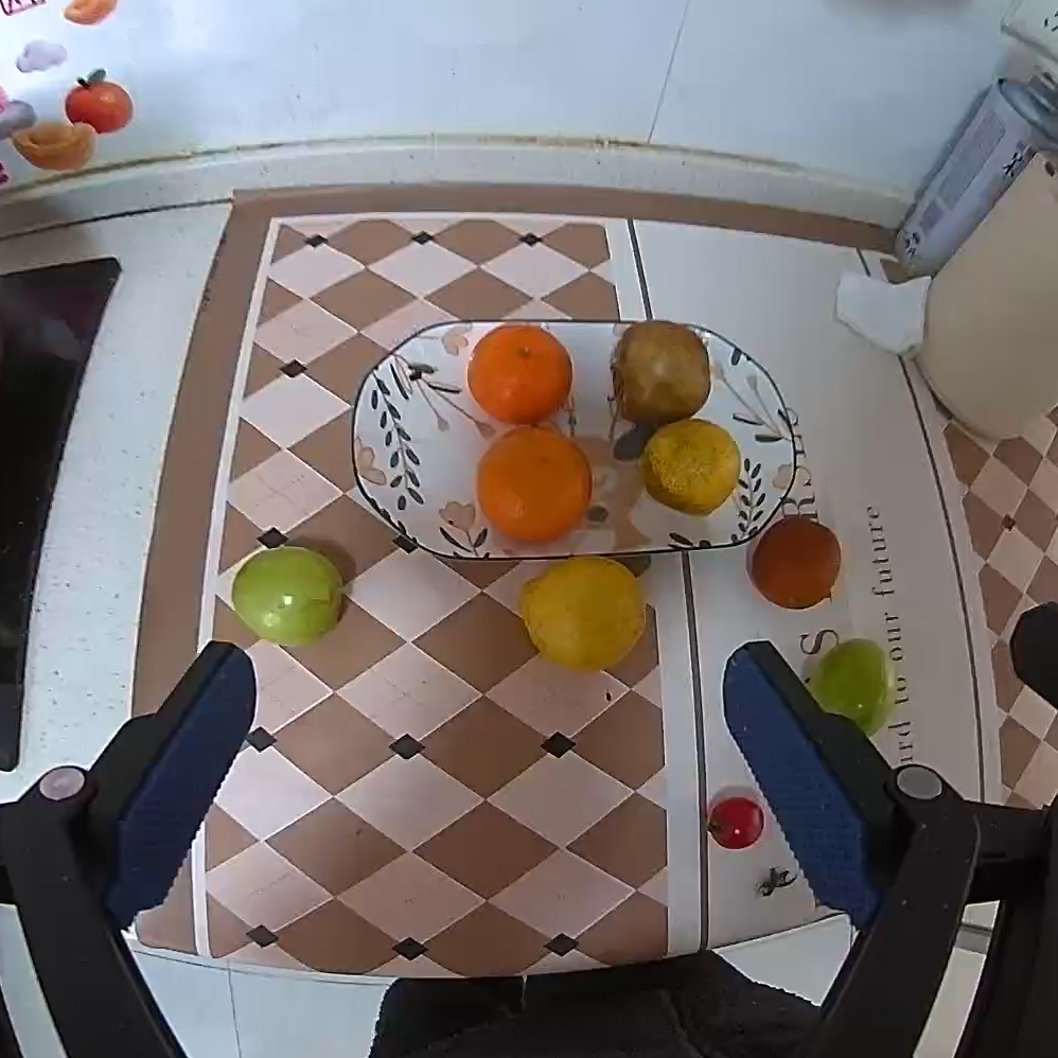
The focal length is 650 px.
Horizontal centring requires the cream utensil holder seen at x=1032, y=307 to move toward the left.
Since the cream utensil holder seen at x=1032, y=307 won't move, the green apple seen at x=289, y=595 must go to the right in the image to meet it.
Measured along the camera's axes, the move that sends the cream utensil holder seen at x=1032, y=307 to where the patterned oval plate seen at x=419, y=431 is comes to 42.5 cm left, 9.0 cm down and 7.4 cm forward.
